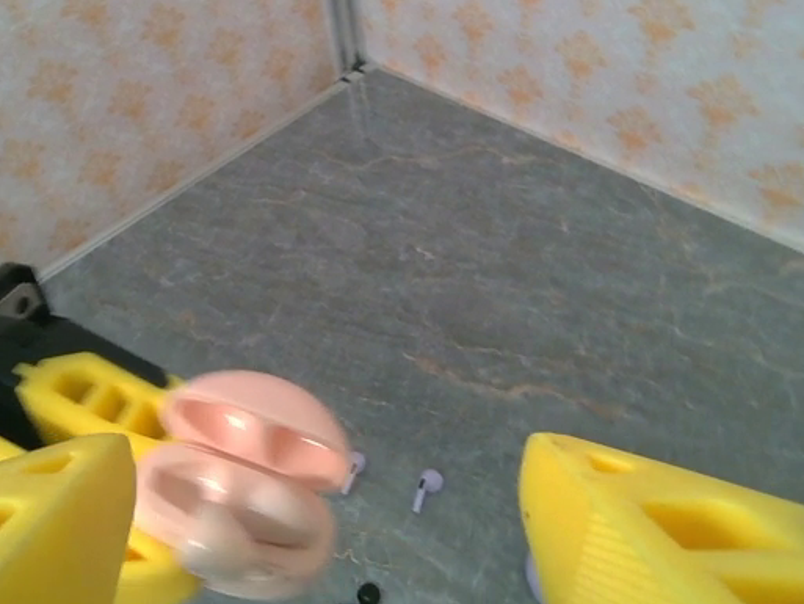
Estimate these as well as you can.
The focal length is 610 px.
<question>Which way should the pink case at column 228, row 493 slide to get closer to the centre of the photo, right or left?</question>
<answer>right</answer>
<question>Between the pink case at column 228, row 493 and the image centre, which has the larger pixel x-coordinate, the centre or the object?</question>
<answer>the centre</answer>
